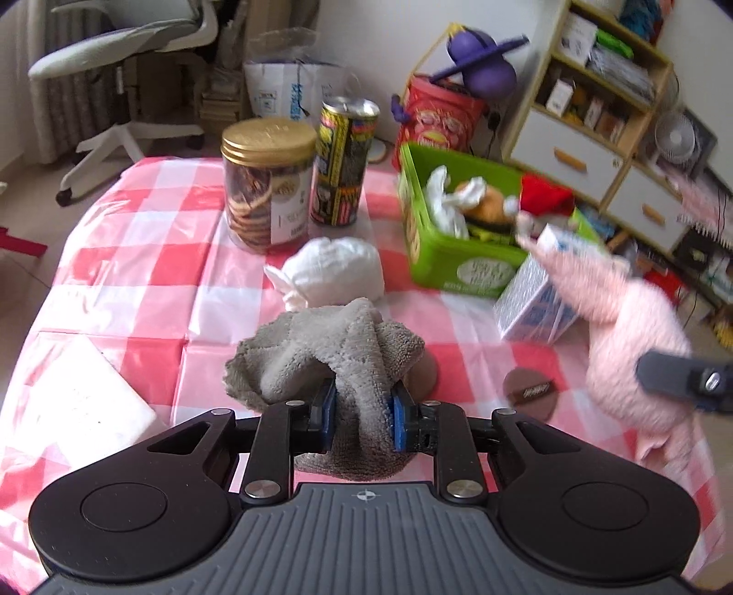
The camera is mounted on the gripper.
1. I'm trying to figure out if the blurred pink mass at pixel (637, 353) or the white bundled cloth at pixel (335, 275) is closer to the camera. Which?
a. the white bundled cloth
b. the blurred pink mass
b. the blurred pink mass
2. At what distance from the camera does the tall can at pixel (344, 160) appear?
a. 293 millimetres
b. 140 millimetres
a. 293 millimetres
3. I'd like the distance from the camera to the red-and-white tablecloth at pixel (138, 275).
a. 263 millimetres
b. 381 millimetres
a. 263 millimetres
4. Which is at less depth: the grey fluffy cloth at pixel (339, 348) or the gold-lidded cookie jar at pixel (268, 183)?
a. the grey fluffy cloth
b. the gold-lidded cookie jar
a. the grey fluffy cloth
